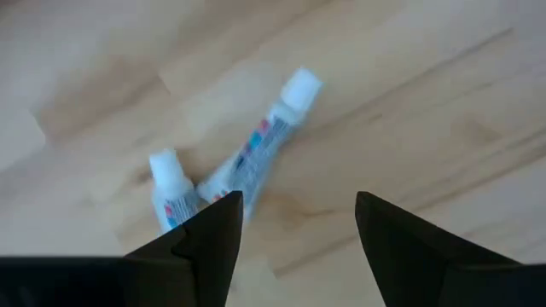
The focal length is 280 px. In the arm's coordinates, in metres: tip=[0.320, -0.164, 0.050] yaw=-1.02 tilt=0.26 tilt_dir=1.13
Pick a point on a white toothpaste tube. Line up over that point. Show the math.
White toothpaste tube: pixel (241, 174)
Where the gripper would land: (305, 171)
Gap right in the picture: about -0.034 m
Gap up in the picture: about 0.001 m
Picture right, in the arm's axes = (cos(yaw), sin(yaw)) = (cos(-1.02), sin(-1.02)) = (0.523, -0.852)
Picture up, in the arm's axes = (-sin(yaw), cos(yaw)) = (0.852, 0.523)
Move = gap right * picture right + gap up * picture up = -0.034 * (0.523, -0.852) + 0.001 * (0.852, 0.523) = (-0.017, 0.029) m
New position = tip + move = (0.320, -0.164) + (-0.017, 0.029) = (0.303, -0.135) m
Length of the move = sqrt((-0.017)^2 + 0.029^2) = 0.034 m
Already lined up (within 0.02 m)? 0.034 >= 0.02, so no
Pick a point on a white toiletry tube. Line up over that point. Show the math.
White toiletry tube: pixel (175, 197)
Where the gripper would land: (305, 171)
Gap right in the picture: about -0.075 m
Gap up in the picture: about -0.014 m
Picture right, in the arm's axes = (cos(yaw), sin(yaw)) = (cos(-1.02), sin(-1.02)) = (0.523, -0.852)
Picture up, in the arm's axes = (-sin(yaw), cos(yaw)) = (0.852, 0.523)
Move = gap right * picture right + gap up * picture up = -0.075 * (0.523, -0.852) + (-0.014) * (0.852, 0.523) = (-0.051, 0.057) m
New position = tip + move = (0.320, -0.164) + (-0.051, 0.057) = (0.269, -0.107) m
Length of the move = sqrt((-0.051)^2 + 0.057^2) = 0.076 m
Already lined up (within 0.02 m)? 0.076 >= 0.02, so no
